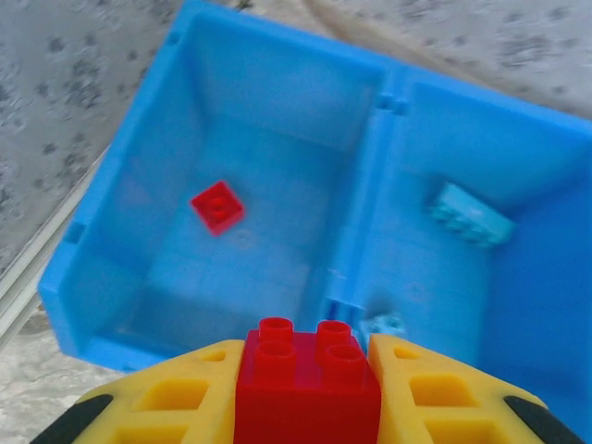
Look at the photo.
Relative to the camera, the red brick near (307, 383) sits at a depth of 2.7 inches.
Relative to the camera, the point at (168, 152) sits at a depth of 10.3 inches.
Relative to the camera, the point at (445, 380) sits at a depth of 2.7 inches.
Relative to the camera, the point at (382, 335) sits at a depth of 3.5 inches.
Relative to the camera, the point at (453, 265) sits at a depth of 12.5 inches.
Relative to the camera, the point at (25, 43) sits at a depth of 9.5 inches.
